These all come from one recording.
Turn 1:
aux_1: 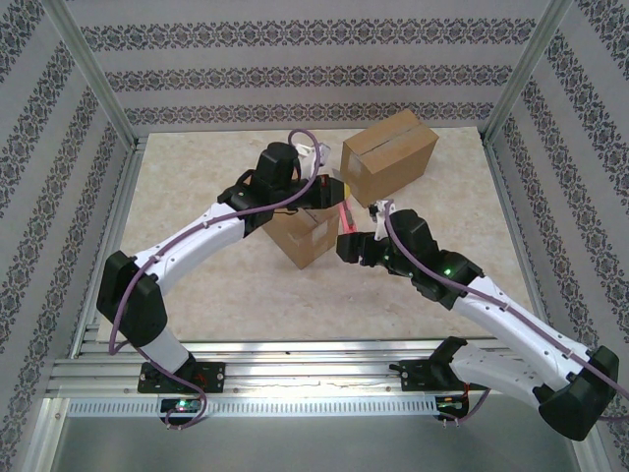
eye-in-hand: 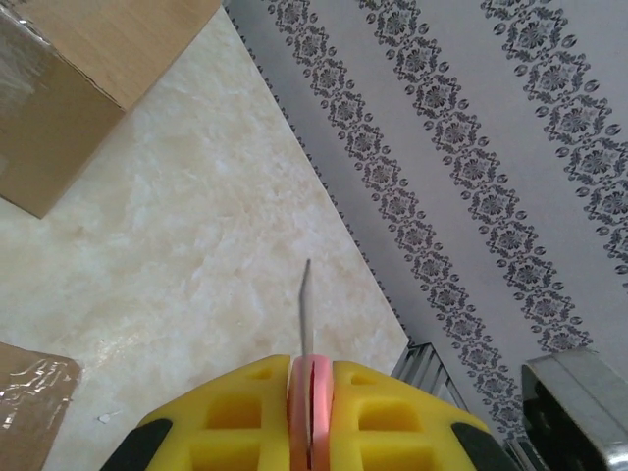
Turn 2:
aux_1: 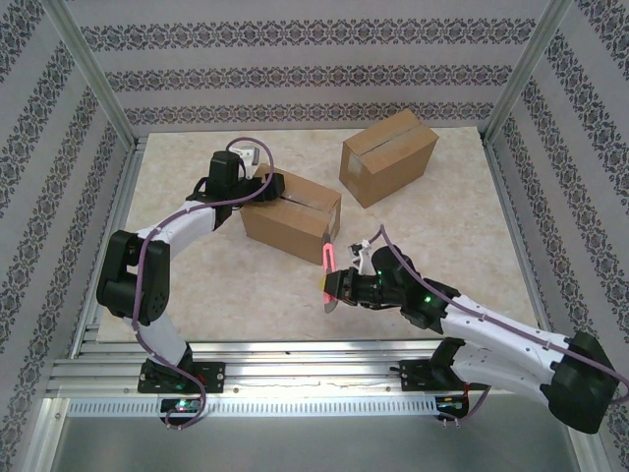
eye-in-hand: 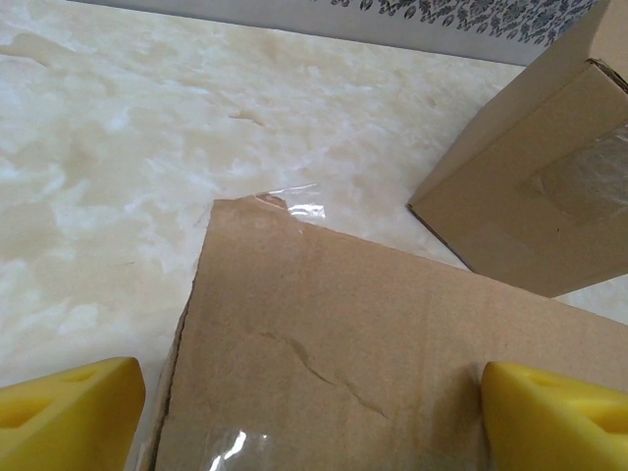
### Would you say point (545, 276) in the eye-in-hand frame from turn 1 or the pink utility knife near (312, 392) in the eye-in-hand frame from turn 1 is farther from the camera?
point (545, 276) in the eye-in-hand frame from turn 1

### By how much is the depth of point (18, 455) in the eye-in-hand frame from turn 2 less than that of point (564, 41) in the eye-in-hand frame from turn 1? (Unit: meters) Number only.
0.404

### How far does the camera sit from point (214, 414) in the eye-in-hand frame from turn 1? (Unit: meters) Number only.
0.071

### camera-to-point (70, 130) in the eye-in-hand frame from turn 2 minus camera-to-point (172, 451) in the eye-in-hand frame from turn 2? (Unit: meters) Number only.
0.159

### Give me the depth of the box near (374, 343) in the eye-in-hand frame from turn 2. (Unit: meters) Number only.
0.094

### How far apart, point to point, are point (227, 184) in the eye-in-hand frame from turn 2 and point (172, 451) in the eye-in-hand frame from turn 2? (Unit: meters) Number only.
0.202

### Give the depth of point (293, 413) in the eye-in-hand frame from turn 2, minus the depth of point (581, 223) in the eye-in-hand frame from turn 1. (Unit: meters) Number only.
-0.434

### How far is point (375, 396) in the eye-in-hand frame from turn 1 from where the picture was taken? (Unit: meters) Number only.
0.071

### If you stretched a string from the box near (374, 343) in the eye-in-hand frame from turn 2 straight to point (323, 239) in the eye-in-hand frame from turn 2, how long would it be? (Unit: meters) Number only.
0.029

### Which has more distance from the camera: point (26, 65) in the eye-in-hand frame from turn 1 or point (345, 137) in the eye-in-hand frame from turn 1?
point (345, 137) in the eye-in-hand frame from turn 1

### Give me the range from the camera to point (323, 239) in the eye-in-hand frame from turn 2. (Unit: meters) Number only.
0.102

